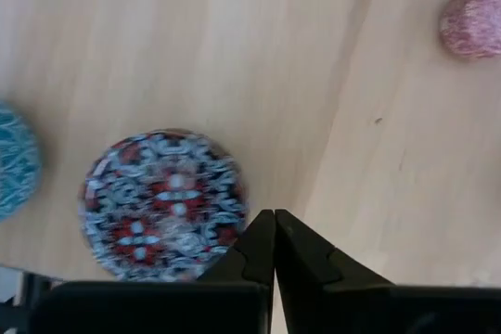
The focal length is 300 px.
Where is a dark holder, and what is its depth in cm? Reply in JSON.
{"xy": [165, 203], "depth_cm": 10.4}
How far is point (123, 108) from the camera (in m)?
0.15
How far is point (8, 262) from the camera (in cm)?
16.2
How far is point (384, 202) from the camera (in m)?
0.30
